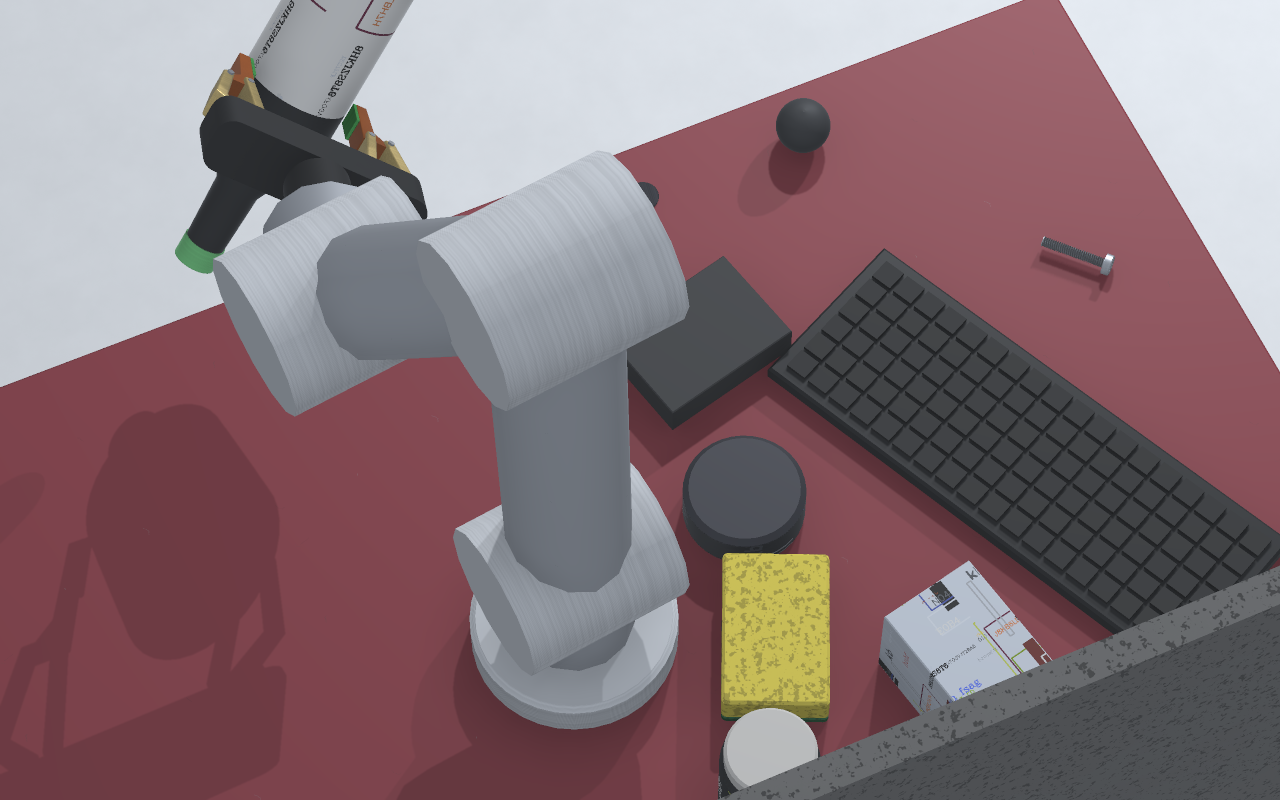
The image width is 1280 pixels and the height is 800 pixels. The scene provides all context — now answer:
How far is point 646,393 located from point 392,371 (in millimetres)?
182

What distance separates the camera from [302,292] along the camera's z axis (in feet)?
7.121

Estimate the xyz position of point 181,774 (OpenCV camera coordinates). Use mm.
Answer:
(-307, 250, 2437)

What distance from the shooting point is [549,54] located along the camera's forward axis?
12.070 feet

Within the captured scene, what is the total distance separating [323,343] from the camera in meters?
2.176

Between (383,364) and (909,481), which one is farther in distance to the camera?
(909,481)

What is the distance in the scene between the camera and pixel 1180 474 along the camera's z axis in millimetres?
2517

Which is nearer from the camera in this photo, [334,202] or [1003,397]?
[334,202]

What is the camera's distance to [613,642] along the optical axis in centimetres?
241.8

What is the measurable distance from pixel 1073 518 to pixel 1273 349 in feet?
3.494

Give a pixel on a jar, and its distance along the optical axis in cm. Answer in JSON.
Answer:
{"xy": [763, 748], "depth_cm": 232.5}

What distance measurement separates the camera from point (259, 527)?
2522 millimetres

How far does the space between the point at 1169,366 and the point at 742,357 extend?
0.996 ft

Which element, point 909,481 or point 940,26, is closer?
point 909,481

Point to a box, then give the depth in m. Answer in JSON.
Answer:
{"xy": [707, 345], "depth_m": 2.556}

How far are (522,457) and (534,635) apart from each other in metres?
0.188

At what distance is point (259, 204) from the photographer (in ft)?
11.808

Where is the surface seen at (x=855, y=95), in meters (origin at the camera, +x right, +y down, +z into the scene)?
(0.159, -0.224, 2.684)

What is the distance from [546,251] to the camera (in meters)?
2.004
